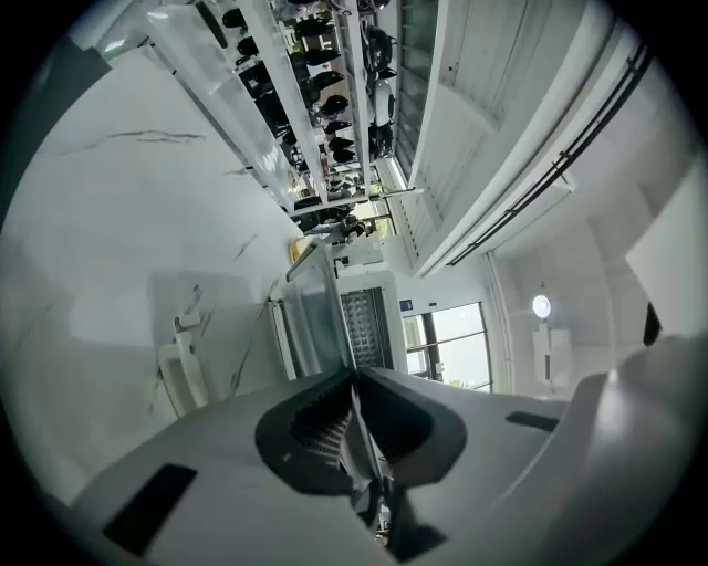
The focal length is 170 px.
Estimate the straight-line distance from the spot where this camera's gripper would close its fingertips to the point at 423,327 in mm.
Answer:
4903

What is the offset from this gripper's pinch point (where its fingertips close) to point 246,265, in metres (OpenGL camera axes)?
(-0.215, 0.095, -0.185)

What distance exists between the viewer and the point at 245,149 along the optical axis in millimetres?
882

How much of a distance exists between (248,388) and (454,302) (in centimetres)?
519.1

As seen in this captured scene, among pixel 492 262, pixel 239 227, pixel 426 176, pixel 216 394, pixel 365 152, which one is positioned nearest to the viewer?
pixel 216 394

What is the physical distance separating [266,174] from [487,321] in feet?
19.479

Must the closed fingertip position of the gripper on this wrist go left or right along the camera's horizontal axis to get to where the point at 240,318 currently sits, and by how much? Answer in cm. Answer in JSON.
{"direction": "left", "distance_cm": 20.1}

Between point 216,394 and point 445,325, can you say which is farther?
point 445,325

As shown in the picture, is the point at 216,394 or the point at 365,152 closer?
the point at 216,394

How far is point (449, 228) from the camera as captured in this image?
229.9 cm

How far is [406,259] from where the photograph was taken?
4.716m

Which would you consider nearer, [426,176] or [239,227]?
[239,227]

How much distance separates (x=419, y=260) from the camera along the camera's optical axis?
3962mm

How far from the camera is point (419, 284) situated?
4550 millimetres

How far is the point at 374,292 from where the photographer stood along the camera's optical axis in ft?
1.115

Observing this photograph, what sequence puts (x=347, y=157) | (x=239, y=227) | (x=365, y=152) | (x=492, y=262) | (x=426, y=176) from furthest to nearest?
(x=492, y=262) → (x=426, y=176) → (x=347, y=157) → (x=365, y=152) → (x=239, y=227)

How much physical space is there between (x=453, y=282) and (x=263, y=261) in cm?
516.8

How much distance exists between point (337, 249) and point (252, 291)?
4431 mm

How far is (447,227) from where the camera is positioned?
2356 millimetres

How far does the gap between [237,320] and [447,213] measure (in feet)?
11.349

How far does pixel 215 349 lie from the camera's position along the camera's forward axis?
0.616ft

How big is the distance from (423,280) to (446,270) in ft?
2.626

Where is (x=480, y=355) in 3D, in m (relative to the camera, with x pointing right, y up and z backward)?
(3.855, -2.059, -4.112)

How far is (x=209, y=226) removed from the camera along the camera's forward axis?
20.8 centimetres

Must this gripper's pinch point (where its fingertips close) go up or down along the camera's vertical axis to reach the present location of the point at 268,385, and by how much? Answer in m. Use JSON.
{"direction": "down", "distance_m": 0.140}

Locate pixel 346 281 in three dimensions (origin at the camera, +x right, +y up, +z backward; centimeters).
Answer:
(-1.0, 1.1, -31.8)

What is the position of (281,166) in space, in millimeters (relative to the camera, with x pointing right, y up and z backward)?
(-737, 1263, -1453)
